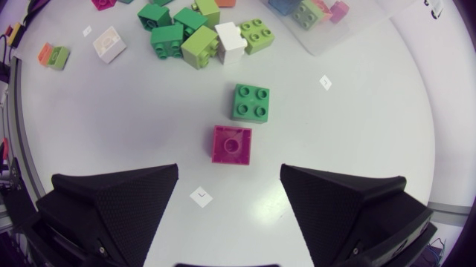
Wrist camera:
[request] Please give distance of the magenta brick near [231, 144] from the green brick near [251, 101]. Use mm. Number only.
[reply] 42
[request] Could you tell me whether the green brick near [251, 101] would fit into a gap 50 mm wide?
[reply] Yes.
